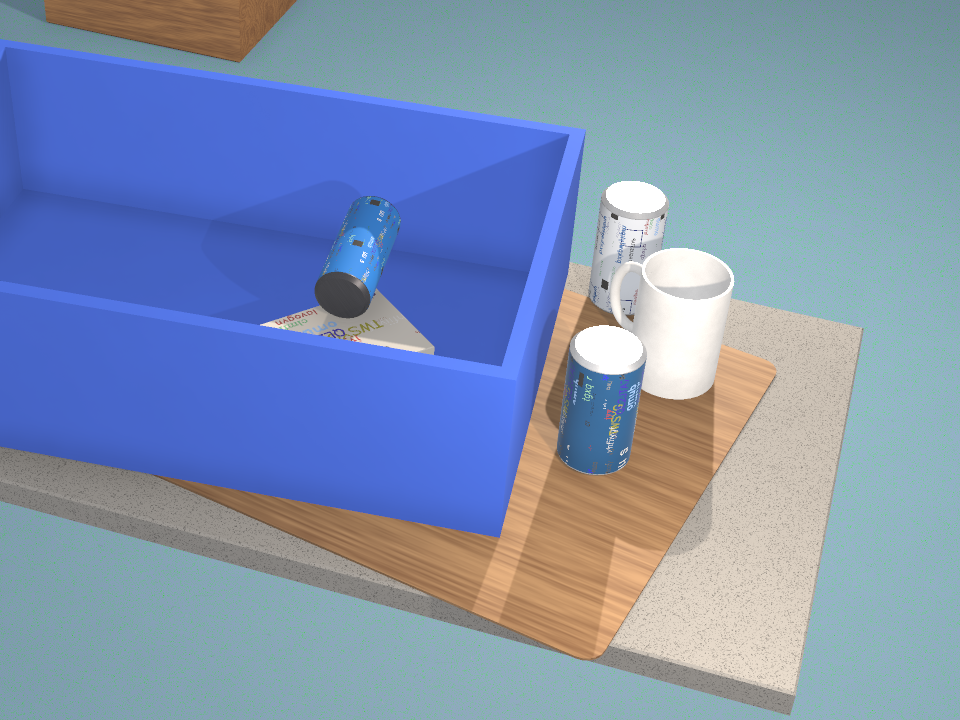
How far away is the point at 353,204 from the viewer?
61.58 inches

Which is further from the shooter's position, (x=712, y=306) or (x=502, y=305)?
(x=502, y=305)

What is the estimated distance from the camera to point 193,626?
2.090 meters

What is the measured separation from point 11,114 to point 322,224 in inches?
13.26

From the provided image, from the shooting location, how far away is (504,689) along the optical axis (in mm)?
2042

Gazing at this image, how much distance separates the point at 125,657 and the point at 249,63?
1.586 m

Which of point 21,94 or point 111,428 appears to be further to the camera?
point 21,94

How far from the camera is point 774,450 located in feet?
4.819

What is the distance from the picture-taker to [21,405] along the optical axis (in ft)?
4.477

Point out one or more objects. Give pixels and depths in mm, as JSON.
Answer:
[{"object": "can", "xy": [601, 399], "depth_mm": 1364}]

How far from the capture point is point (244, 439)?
1.340 m

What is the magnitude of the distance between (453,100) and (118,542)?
4.444 feet

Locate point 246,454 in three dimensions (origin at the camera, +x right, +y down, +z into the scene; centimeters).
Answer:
(-19.6, 7.9, 135.0)

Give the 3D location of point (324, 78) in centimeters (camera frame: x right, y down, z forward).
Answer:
(-31.4, -56.9, 325.9)

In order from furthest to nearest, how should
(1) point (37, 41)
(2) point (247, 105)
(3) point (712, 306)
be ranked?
(1) point (37, 41) > (2) point (247, 105) > (3) point (712, 306)

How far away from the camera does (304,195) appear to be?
1.651 meters

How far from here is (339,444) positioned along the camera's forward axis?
1.323 meters

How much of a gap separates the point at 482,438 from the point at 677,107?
209.4 centimetres
